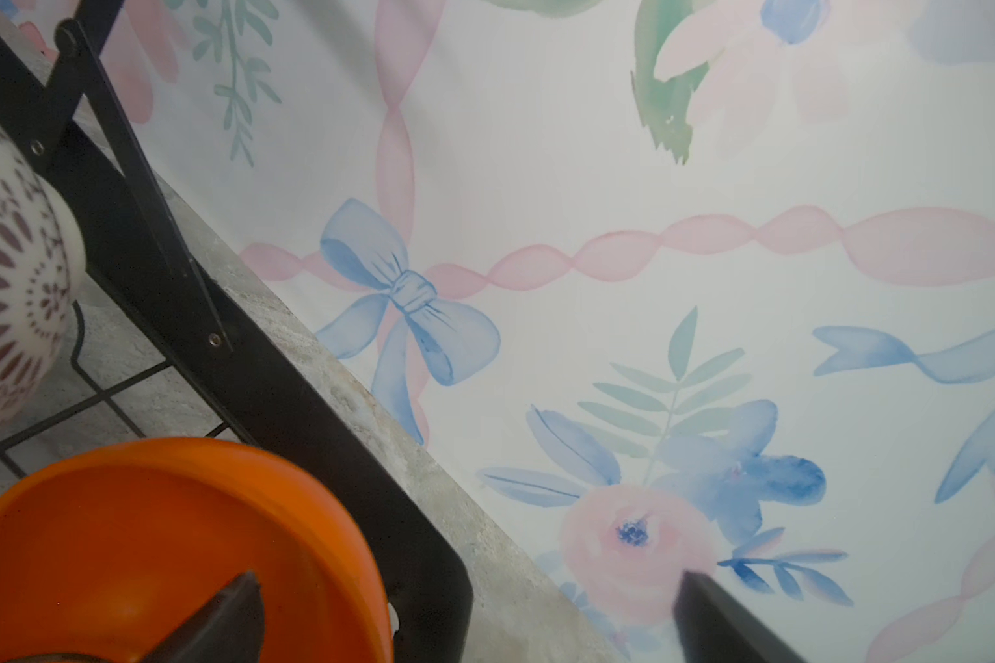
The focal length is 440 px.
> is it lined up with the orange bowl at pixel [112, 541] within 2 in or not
No
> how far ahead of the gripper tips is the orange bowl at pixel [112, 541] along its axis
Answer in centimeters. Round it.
The forward distance from the fingertips along the gripper's axis to the orange bowl at pixel [112, 541] is 2 cm.
